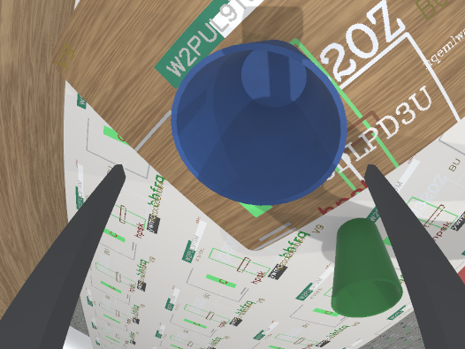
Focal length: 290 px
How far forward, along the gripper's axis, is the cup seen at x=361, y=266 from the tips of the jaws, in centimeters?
3.8 centimeters
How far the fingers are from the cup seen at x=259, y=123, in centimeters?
11.0 centimeters
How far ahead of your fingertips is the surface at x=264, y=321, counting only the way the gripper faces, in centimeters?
9.3 centimeters
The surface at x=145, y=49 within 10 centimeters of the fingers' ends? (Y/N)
N
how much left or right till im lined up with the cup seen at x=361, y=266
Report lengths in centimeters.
Right: 10.2 centimeters
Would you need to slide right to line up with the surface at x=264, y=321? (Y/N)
Y
